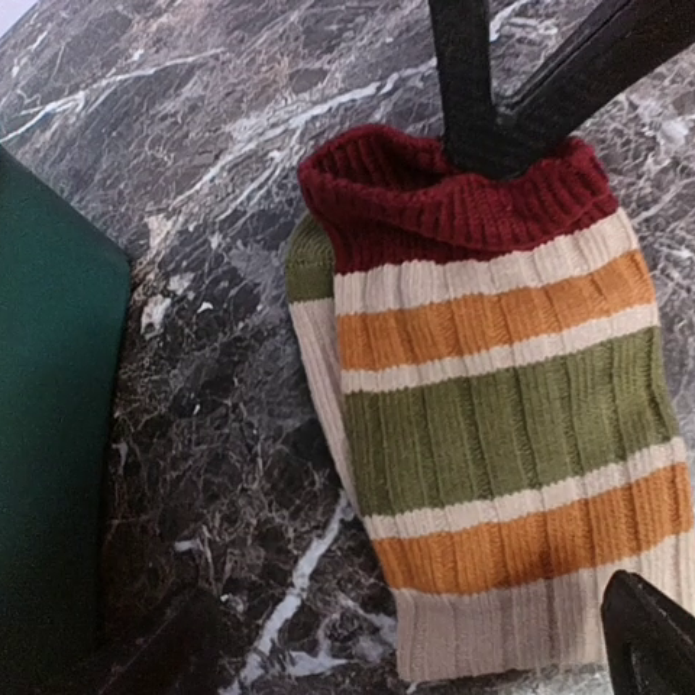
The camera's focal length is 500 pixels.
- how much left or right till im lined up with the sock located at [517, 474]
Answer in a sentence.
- That's 26 millimeters right.
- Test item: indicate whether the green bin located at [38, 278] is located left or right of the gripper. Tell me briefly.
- Left.
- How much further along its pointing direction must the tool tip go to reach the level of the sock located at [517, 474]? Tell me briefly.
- 30 millimeters along the approach axis.
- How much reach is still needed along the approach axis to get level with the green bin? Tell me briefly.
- Around 50 millimeters to go.
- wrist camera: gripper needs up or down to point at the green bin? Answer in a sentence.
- The answer is up.
